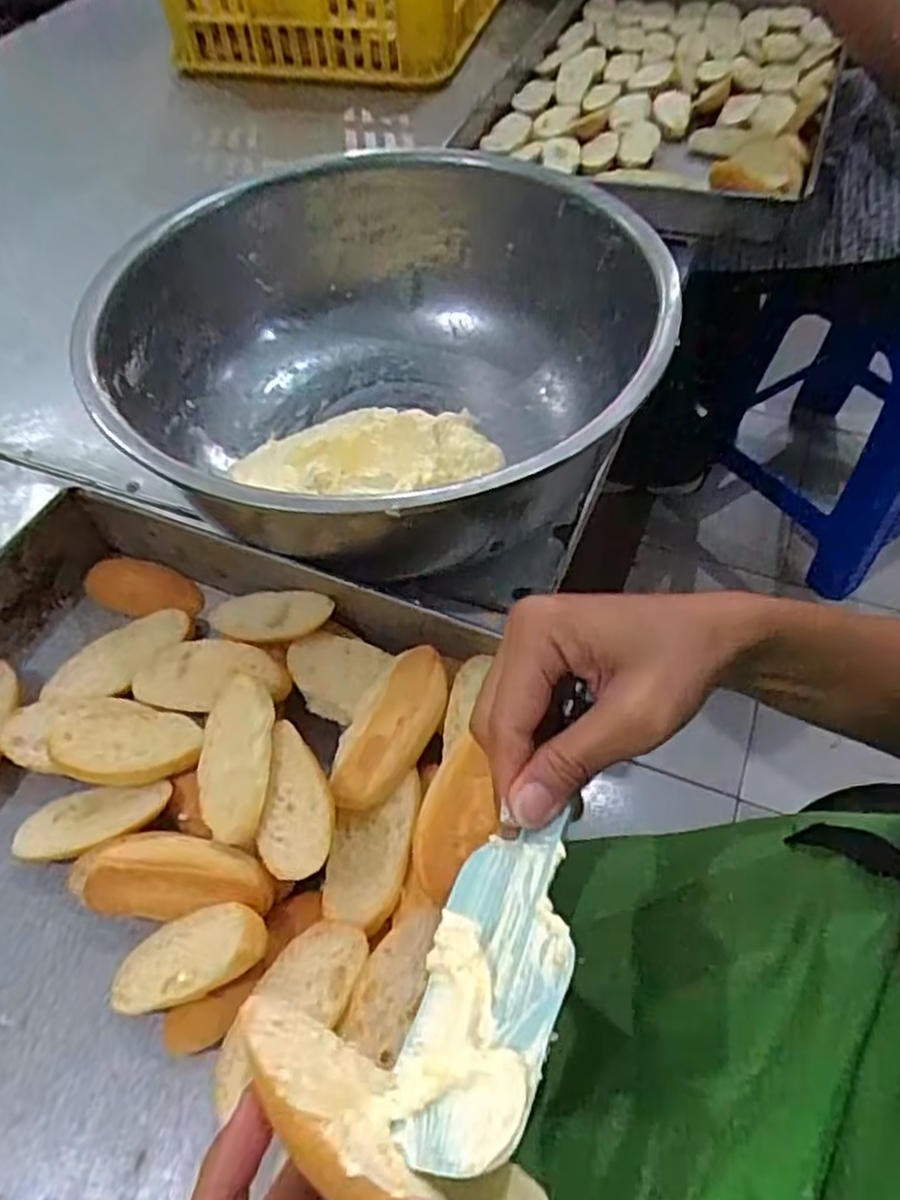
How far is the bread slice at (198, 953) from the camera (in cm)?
35.7
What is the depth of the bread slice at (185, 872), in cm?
38.0
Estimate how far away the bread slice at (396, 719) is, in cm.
40.9
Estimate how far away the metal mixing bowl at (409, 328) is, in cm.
54.7
